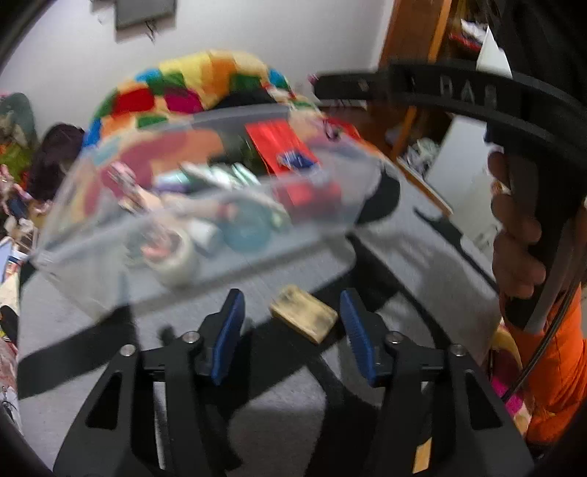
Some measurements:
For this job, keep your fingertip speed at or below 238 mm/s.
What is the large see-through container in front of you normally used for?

Storing and carrying small items

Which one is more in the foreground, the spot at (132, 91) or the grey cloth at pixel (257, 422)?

Looks like the grey cloth at pixel (257, 422).

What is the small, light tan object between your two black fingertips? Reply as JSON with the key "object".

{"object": "small wooden block"}

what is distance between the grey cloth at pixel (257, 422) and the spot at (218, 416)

Roughly 23 millimeters in a straight line.

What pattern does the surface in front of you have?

Grey and black stripes

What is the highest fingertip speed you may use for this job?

The highest fingertip speed I may use is 238 mm/s.

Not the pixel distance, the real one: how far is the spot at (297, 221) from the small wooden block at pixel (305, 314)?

~65 millimeters

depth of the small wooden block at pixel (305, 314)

Around 135 millimeters.

